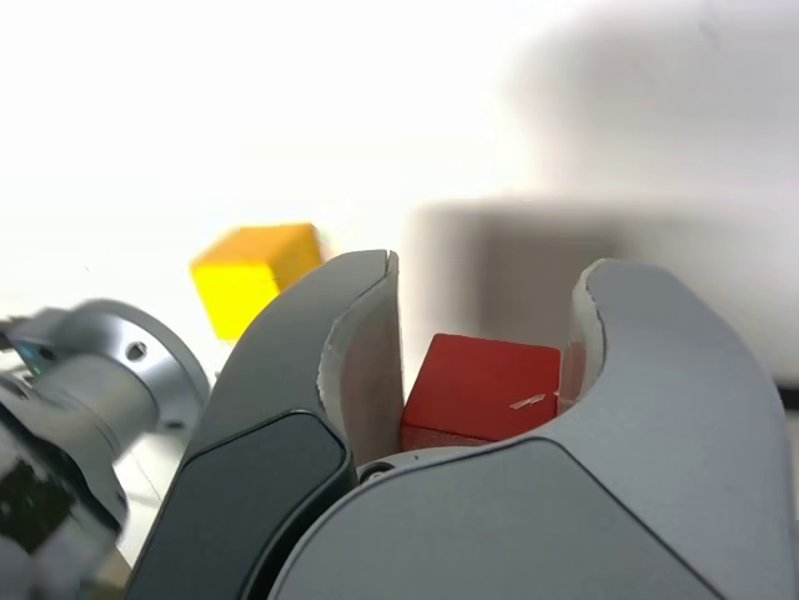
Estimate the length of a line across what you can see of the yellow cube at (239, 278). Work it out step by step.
Real size: about 5.5 cm
Opposite edges: (206, 309), (299, 224)
Apparent size = sqrt((299 - 206)^2 + (309 - 224)^2) = 126 px
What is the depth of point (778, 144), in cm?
15.4
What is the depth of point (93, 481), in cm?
25.4
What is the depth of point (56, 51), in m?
0.21
